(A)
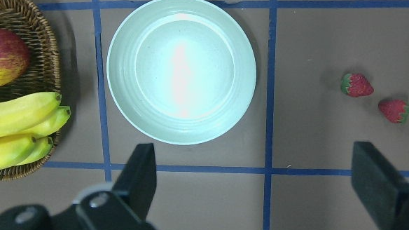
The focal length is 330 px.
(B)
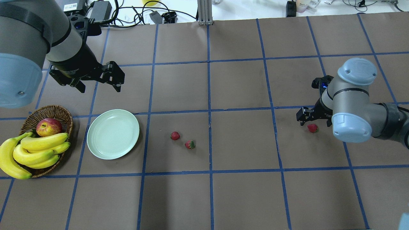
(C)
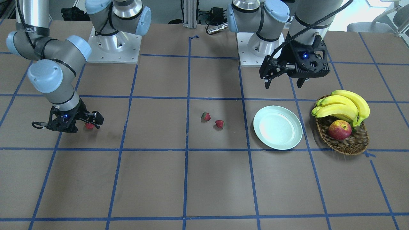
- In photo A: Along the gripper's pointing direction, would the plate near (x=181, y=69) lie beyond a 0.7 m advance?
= no
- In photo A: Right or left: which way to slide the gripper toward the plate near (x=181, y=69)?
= left
